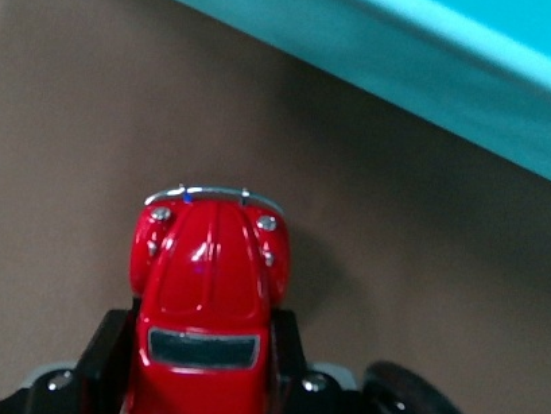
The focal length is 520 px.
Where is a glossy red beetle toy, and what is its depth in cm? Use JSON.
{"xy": [210, 248], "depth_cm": 14.6}
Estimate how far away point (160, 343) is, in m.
0.136
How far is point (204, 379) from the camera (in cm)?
13.2
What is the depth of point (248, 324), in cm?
13.8
